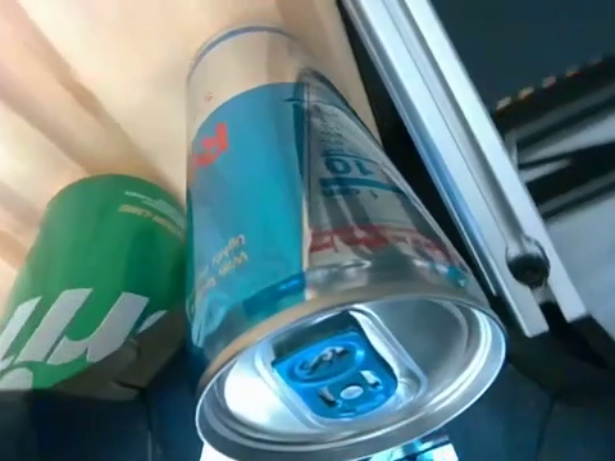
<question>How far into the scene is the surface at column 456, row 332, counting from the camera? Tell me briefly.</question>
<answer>The distance between the lens and the surface at column 456, row 332 is 7.9 cm.</answer>
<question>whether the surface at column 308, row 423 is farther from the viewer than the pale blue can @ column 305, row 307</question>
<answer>yes</answer>
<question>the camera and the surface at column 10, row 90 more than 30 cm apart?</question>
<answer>no</answer>
